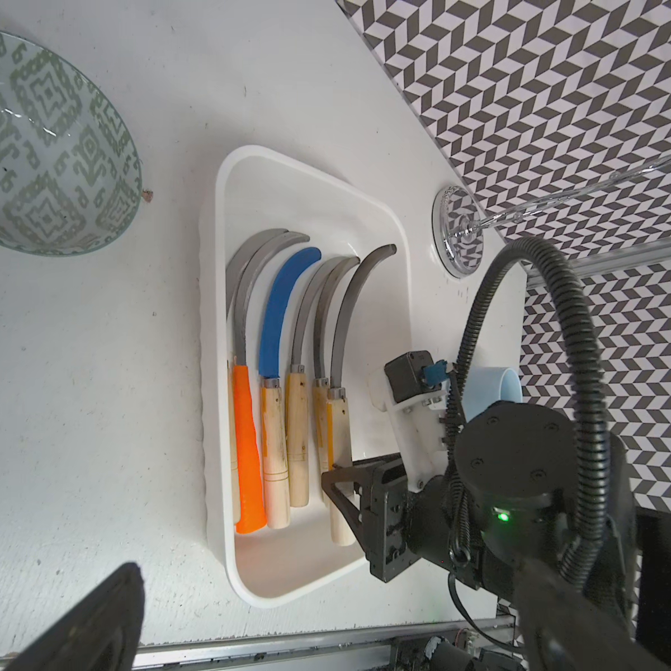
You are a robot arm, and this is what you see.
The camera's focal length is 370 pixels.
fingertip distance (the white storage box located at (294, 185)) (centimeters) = 33.4
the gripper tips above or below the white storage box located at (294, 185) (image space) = below
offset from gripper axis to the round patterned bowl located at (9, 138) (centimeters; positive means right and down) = (-19.8, -9.6)
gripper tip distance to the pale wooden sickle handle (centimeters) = 29.7
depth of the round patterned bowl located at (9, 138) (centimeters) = 25.0
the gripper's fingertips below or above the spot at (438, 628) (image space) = above
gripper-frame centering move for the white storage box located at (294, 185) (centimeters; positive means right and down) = (-1.0, -6.1)
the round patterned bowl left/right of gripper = left
